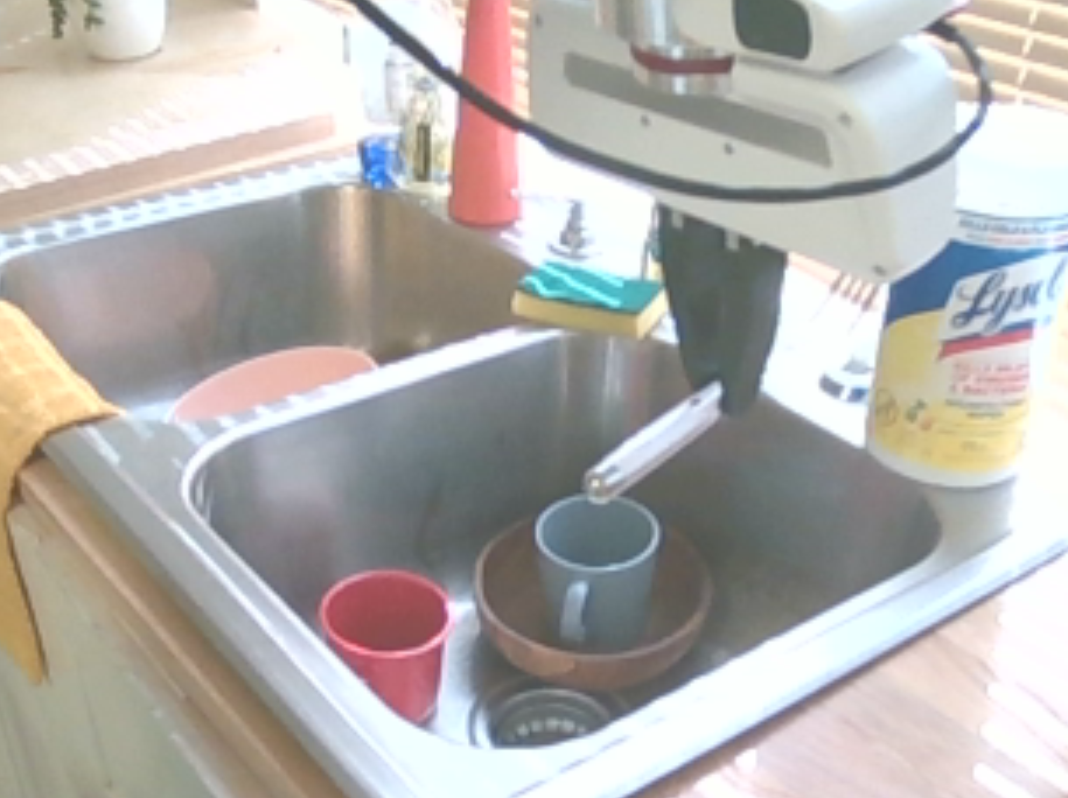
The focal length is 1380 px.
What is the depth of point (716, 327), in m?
0.59
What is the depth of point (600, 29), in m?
0.53
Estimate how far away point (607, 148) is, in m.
0.56
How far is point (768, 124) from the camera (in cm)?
49.3
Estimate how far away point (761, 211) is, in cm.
51.5
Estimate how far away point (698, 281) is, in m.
0.58
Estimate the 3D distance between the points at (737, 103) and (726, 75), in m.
0.01
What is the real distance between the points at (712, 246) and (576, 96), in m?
0.08
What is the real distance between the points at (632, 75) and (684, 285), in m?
0.09
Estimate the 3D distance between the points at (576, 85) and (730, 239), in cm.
9.0
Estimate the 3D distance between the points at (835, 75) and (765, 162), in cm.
5.8
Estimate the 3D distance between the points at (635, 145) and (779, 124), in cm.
7.7
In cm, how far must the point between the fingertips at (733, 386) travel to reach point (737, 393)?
1.7
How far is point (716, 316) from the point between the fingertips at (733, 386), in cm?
3.8
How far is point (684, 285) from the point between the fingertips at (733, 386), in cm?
5.5
